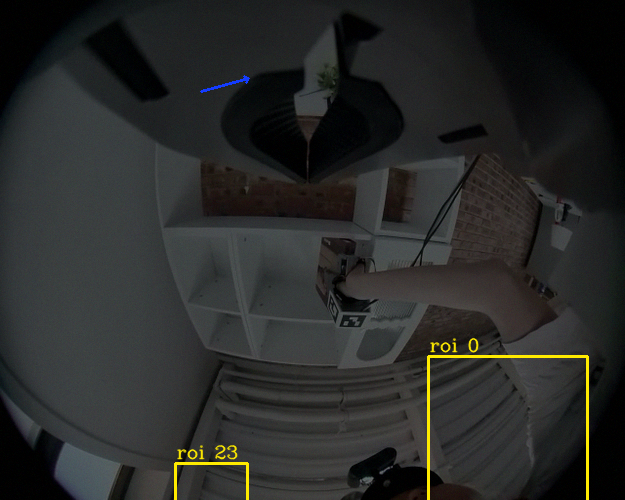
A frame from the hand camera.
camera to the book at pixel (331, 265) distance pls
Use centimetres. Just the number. 43.9
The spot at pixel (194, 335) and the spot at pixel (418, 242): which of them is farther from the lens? spot at pixel (194, 335)
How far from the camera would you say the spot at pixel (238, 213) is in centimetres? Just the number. 66.1
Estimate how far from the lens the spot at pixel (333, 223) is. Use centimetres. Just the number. 51.7
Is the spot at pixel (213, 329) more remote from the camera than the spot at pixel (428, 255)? Yep.
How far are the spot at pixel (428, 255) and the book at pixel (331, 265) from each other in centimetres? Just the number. 30.7
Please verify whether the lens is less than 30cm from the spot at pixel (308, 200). Nope.
